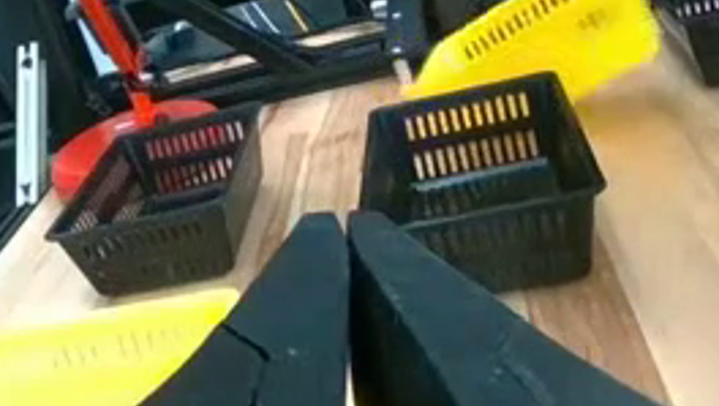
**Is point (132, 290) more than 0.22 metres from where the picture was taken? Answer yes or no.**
yes

